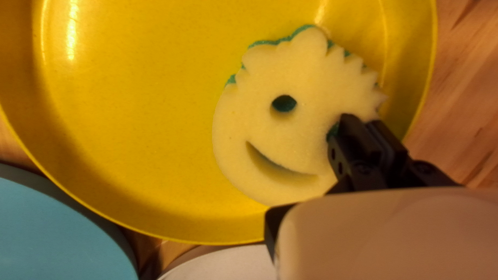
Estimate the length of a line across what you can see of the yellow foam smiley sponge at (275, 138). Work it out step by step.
Real size ≈ 9.7 cm
Endpoints: (241, 191), (337, 45)
Apparent size = √((337 - 241)² + (191 - 45)²) = 175 px
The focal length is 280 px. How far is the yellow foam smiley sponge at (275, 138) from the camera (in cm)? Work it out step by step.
Distance = focal length × real size / apparent size = 280 × 9.7 / 175 = 15.5 cm
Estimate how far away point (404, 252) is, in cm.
6.2
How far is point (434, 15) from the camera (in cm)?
14.1
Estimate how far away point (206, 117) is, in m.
0.19
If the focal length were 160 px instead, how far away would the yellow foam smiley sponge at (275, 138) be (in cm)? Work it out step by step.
Distance = focal length × real size / apparent size = 160 × 9.7 / 175 = 8.9 cm
